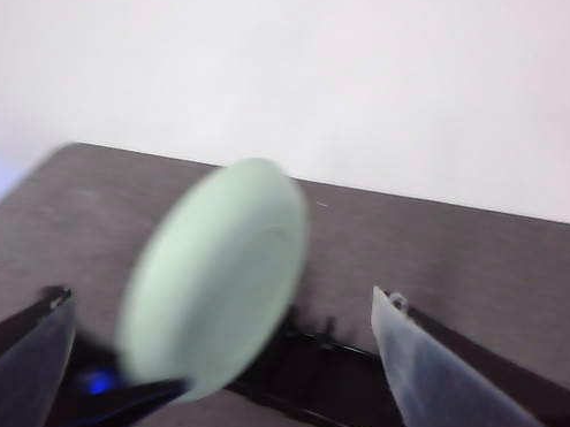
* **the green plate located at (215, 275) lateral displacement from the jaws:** Left 0.012 metres
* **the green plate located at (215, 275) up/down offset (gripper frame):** Down 0.106 metres
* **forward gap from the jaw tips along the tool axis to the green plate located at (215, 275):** 0.203 metres
